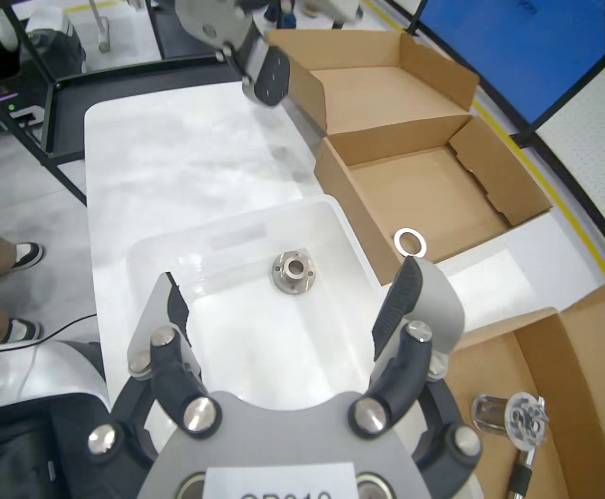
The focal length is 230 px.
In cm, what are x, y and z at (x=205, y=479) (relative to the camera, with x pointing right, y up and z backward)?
(-1.9, -4.8, -4.5)

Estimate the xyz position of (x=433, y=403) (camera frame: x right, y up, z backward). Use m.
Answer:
(0.043, -0.048, -0.067)

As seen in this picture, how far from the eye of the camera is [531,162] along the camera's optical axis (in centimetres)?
150.2

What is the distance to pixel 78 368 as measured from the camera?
17.75 inches

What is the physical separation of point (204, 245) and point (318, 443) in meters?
0.267

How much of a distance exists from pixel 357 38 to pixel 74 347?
903mm

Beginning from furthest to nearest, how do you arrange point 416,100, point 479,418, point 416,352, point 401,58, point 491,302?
point 401,58 → point 416,100 → point 491,302 → point 479,418 → point 416,352

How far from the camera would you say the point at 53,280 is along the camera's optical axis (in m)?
0.826

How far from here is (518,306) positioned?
12.67 inches

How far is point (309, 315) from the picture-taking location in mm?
278

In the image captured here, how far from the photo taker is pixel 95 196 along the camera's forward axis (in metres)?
0.293

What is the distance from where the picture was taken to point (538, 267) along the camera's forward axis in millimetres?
356

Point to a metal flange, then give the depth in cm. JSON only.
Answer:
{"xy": [295, 272], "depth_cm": 28.7}

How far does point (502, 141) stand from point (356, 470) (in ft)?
1.700

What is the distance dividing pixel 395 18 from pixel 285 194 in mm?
3010

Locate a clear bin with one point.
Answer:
[235,239]

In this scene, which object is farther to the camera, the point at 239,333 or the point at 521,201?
the point at 521,201

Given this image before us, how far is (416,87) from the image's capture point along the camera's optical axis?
0.415 meters

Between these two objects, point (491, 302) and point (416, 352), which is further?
point (491, 302)
